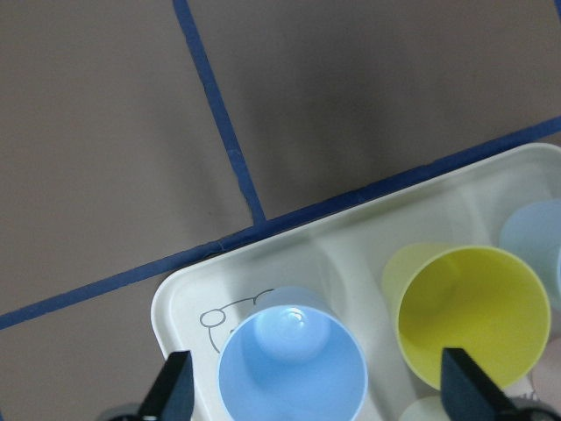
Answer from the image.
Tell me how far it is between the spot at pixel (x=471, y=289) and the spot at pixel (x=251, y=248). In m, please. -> I'd say 0.153 m.
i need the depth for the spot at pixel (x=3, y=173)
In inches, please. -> Roughly 11.6 in.
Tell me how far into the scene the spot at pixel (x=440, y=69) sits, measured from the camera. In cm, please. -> It's about 29.6 cm away.
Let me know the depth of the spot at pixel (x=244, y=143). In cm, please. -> I'd say 29.7 cm.
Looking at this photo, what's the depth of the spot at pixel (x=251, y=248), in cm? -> 29.4 cm, roughly.
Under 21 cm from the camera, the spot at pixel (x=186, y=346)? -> no
